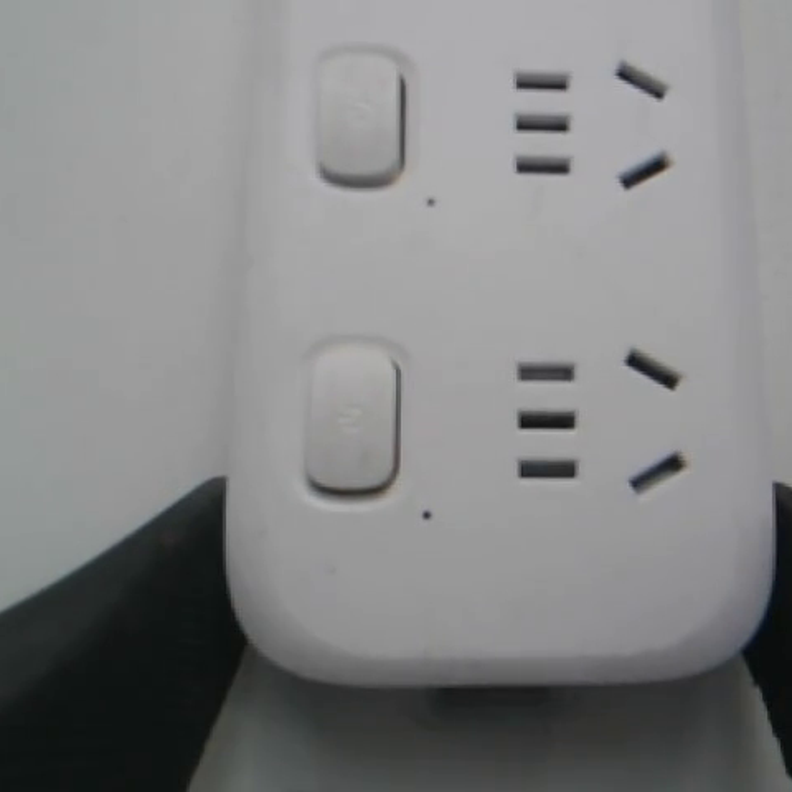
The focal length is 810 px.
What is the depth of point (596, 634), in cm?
9.0
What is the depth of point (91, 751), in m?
0.06
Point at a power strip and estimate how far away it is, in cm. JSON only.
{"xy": [500, 474], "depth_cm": 9.3}
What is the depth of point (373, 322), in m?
0.10
